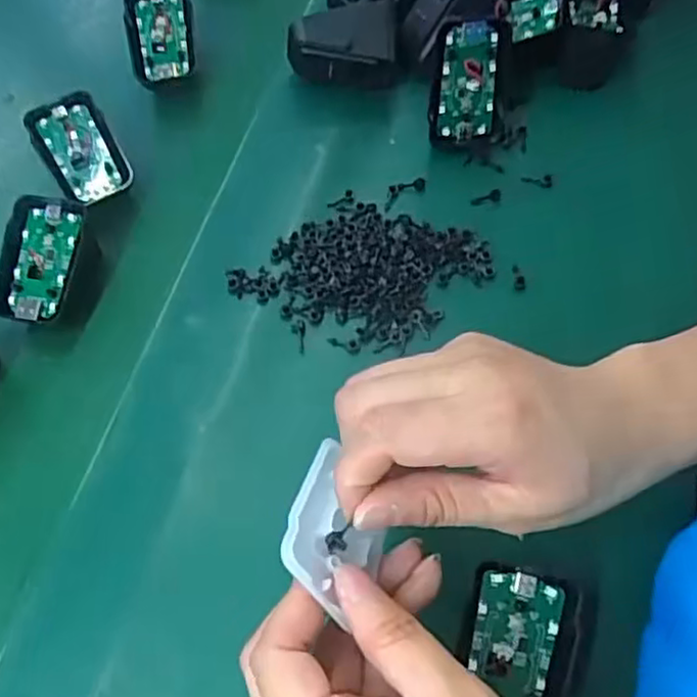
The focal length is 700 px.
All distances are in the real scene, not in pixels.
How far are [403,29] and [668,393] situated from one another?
1.011ft

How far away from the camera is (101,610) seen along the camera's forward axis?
1.043ft

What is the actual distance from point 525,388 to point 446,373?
2.6 centimetres

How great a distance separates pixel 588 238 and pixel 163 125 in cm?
27.4

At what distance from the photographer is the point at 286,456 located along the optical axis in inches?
13.71

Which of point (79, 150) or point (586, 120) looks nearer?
point (79, 150)

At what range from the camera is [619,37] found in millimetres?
456

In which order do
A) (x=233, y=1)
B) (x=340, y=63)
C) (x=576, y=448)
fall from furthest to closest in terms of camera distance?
(x=233, y=1) > (x=340, y=63) > (x=576, y=448)

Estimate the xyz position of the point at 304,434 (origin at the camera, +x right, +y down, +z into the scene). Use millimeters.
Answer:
(-23, 44, 354)

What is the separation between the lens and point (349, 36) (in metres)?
0.437

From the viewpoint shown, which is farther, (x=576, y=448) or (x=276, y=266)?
(x=276, y=266)

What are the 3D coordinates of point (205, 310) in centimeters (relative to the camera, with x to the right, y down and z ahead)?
(-7.9, -2.1, 38.7)

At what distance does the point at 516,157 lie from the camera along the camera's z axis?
443 mm

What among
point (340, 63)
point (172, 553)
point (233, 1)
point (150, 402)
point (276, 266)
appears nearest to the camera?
point (172, 553)

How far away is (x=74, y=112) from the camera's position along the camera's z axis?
42.5 centimetres

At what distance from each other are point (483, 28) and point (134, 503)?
317 millimetres

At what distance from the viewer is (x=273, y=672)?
0.203 metres

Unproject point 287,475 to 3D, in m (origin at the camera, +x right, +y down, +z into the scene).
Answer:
(-0.030, 0.063, 0.343)

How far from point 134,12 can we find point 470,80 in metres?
0.223

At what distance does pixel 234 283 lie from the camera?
0.388m

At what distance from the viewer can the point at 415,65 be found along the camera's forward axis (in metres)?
0.454

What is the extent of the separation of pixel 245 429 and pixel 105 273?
0.482ft
